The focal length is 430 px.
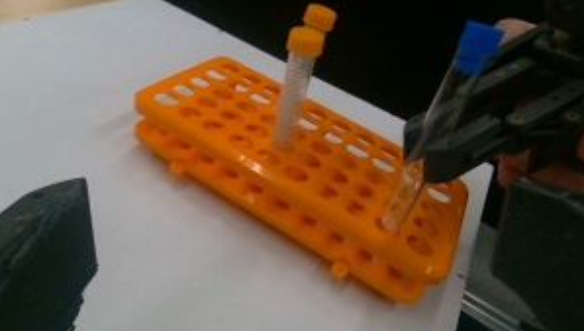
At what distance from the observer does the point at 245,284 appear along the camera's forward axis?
264 millimetres

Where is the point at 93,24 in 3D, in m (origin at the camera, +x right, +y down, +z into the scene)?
(-0.227, -0.161, 0.471)

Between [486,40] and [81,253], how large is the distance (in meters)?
0.189

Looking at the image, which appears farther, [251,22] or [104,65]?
[251,22]

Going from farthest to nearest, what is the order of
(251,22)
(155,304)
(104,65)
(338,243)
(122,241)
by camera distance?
(251,22), (104,65), (338,243), (122,241), (155,304)

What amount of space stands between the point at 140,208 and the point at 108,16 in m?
0.319

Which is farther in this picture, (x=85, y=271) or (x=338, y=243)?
(x=338, y=243)

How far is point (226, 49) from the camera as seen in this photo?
1.703 ft

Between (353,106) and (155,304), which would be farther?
(353,106)

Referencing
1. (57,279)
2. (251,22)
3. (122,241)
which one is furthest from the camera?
(251,22)

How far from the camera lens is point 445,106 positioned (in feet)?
0.719

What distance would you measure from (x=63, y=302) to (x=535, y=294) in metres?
0.088

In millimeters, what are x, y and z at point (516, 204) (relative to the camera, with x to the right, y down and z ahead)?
(44, 8, 88)

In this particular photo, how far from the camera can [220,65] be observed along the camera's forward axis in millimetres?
378

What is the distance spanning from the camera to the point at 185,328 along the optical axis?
0.227 metres

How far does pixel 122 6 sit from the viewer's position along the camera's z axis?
1.743 ft

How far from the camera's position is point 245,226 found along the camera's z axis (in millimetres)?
303

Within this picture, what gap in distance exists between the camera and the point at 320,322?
26.0cm

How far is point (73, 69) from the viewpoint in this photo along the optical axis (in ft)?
1.273

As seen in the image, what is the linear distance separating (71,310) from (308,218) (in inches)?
8.76

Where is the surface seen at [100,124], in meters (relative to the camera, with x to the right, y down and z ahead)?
(-0.158, -0.034, 0.339)

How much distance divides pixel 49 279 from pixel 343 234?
21.8cm

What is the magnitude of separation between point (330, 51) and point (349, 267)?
3.055 ft
